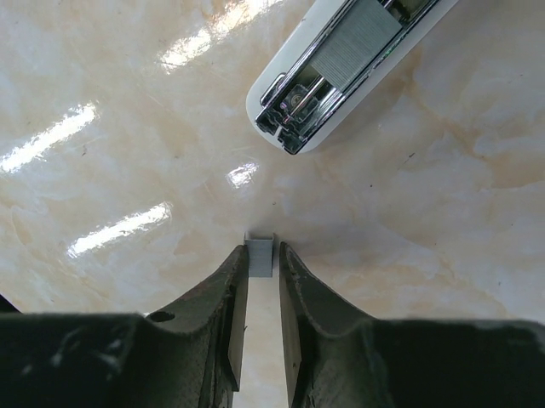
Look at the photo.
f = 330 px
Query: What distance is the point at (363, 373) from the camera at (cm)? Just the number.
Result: 3.5
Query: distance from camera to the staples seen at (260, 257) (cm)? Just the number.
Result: 15.2
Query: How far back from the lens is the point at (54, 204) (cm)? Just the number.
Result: 15.9
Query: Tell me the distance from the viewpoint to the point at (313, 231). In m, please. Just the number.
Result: 0.143
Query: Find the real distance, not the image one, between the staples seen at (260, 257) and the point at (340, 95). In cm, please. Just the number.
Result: 8.6
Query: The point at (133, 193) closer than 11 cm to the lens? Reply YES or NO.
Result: NO.
